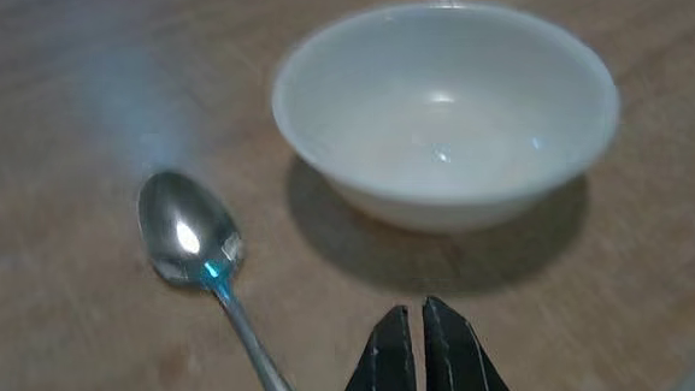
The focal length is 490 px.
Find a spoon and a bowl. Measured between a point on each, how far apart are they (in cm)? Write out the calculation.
Spoon: at (193, 241), depth ≈ 19.8 cm
Bowl: at (443, 113), depth ≈ 24.3 cm
Difference in the image plane ≈ 12.5 cm
Depth difference = 24.3 - 19.8 = 4.5 cm
Distance = √(difference in the image plane² + depth difference²) = √(12.5² + 4.5²) = 13.3 cm
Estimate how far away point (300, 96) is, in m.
0.21
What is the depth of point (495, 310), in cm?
18.6
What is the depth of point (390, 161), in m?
0.23
